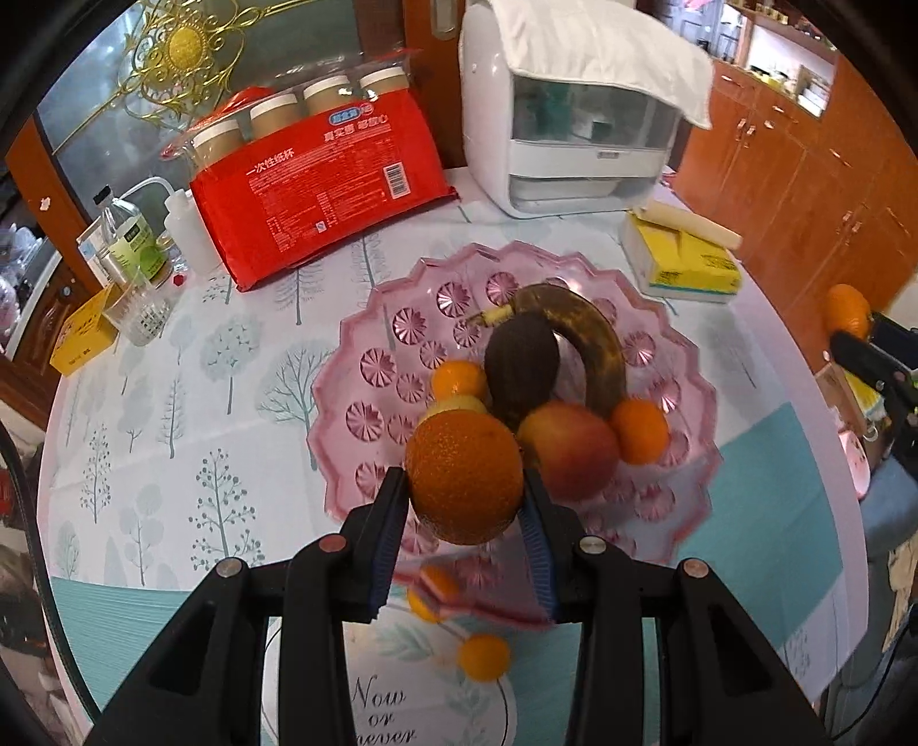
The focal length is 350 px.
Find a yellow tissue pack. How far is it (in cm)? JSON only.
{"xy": [674, 263], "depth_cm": 30.0}
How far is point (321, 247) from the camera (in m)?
0.36
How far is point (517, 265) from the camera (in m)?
0.28
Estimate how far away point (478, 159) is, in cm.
37.9
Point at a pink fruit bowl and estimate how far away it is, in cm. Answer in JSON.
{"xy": [371, 392], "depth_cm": 24.5}
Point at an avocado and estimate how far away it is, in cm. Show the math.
Position in the image: (521, 356)
Opposite edges: (486, 377), (559, 364)
Span in the image = √((559 - 486)² + (377 - 364)²) = 74 px
Physical span ≈ 5.4 cm
Depth = focal length · physical span / span in the image = 350 · 5.4 / 74 = 25.5 cm
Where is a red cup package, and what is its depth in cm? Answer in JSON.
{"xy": [339, 156], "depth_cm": 30.2}
